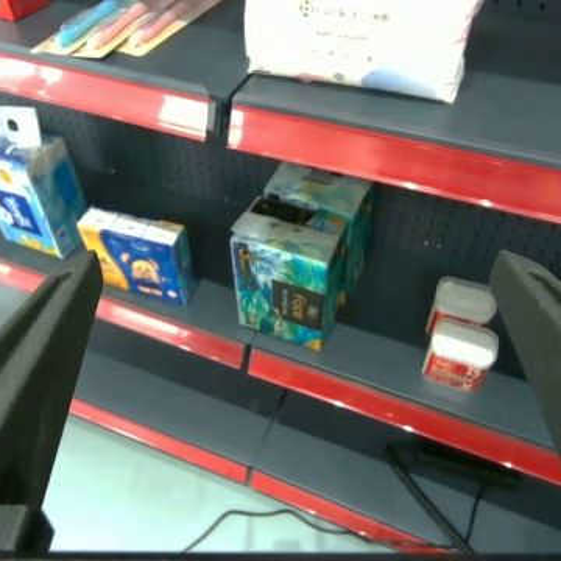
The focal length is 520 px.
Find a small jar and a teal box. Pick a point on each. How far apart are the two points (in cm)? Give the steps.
Small jar: pixel (460, 357), depth ~ 65.9 cm
Teal box: pixel (24, 173), depth ~ 72.7 cm
Offset across the image ~ 64.1 cm
Depth offset = 72.7 - 65.9 = 6.8 cm
Total distance = sqrt(offset across the image**2 + depth offset**2) = sqrt(64.1**2 + 6.8**2) = 64.5 cm
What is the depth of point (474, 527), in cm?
92.3
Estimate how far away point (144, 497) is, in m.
1.063
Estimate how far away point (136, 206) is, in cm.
91.2
